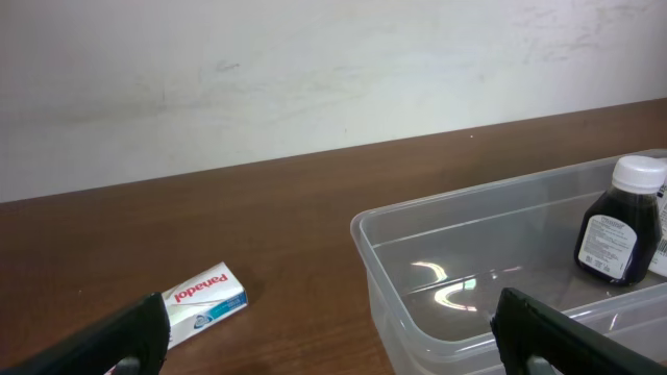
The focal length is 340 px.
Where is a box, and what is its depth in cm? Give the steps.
Pixel: (203, 300)
Opposite edges: (185, 281), (210, 325)
Size in the image = √((210 - 185)² + (325 - 281)²) = 51 px
Physical size ≈ 4.7 cm
Distance = focal length · physical size / size in the image = 340 · 4.7 / 51 = 31.3 cm
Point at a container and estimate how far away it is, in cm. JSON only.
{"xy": [438, 272], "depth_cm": 30.9}
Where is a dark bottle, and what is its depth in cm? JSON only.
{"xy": [617, 234], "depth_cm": 27.9}
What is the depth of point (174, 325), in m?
0.279
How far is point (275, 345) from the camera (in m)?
0.283
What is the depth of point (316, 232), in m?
0.415
